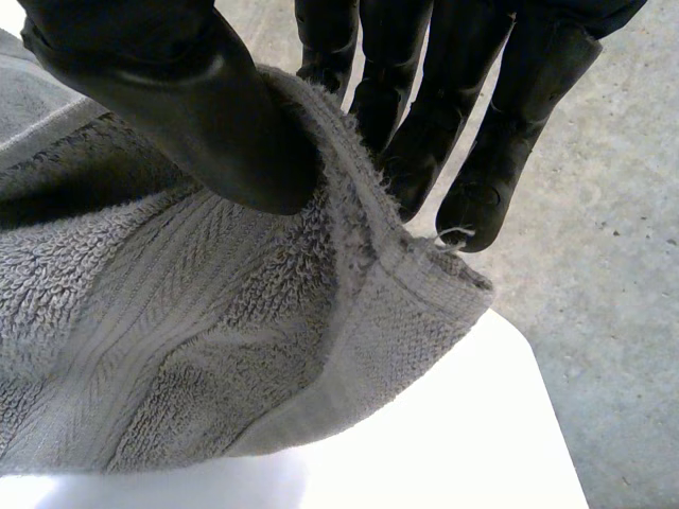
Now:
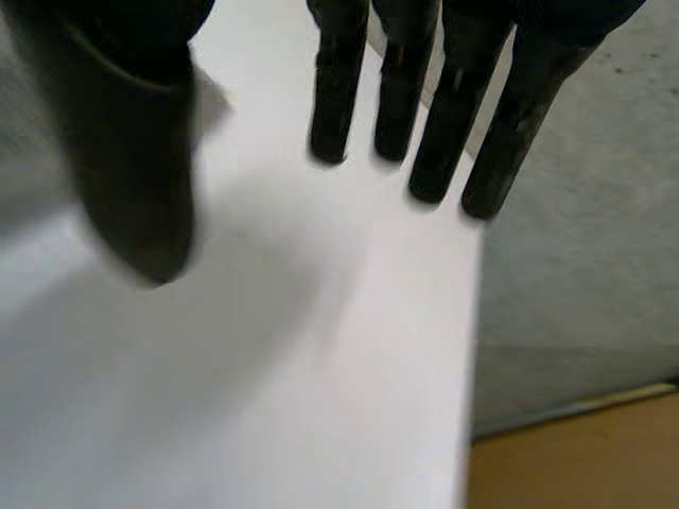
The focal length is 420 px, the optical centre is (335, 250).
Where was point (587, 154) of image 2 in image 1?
[615, 303]
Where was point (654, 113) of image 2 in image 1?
[661, 261]
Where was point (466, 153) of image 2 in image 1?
[504, 319]
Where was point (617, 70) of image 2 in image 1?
[616, 233]
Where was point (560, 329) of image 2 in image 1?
[655, 483]
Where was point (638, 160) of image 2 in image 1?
[664, 301]
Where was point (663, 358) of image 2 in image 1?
out of view
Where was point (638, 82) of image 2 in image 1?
[637, 239]
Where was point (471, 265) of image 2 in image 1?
[557, 438]
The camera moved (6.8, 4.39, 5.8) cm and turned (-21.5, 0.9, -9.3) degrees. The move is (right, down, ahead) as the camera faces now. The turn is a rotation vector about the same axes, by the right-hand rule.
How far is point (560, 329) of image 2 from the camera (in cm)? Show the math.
Match in image 1: (655, 483)
Lens distortion: small
Without the rotation = (655, 483) rotated by (21.5, -0.9, 9.3) degrees = (579, 344)
Disparity in x = 579 - 560 = 19 px
Pixels from centre = 579 - 335 = 244 px
Depth = (focal length * move right - pixels from centre * move ahead) / disparity = (420 * 6.8 - 244 * 5.8) / 19 = (2856 - 1415.2) / 19 = 1440.8 / 19 = 75.8 cm
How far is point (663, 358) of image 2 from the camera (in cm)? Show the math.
Match in image 1: out of view, so can't triangulate
Estimated depth: about 73.4 cm
